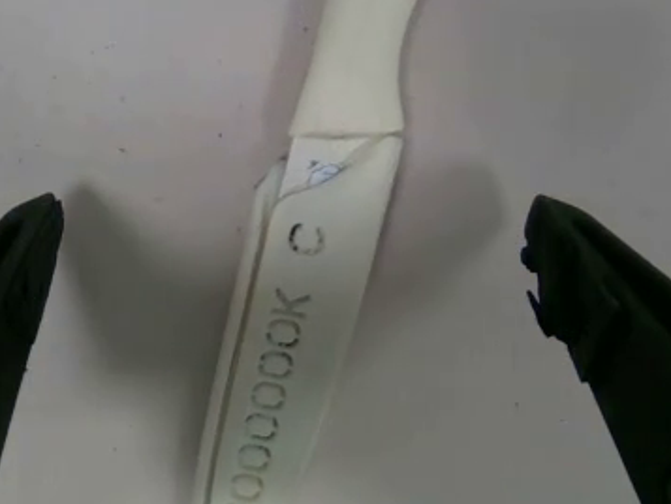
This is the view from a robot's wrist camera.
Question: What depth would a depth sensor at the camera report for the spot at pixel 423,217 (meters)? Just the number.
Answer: 0.136

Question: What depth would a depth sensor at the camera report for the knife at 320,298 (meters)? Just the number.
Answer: 0.129

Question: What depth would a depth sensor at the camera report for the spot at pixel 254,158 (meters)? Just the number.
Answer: 0.126

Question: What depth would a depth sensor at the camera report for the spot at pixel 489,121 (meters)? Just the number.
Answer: 0.135

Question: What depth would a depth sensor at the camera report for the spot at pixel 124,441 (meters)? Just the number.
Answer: 0.131

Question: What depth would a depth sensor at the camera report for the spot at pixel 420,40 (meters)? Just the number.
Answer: 0.130

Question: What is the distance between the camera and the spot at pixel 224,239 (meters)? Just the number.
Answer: 0.127

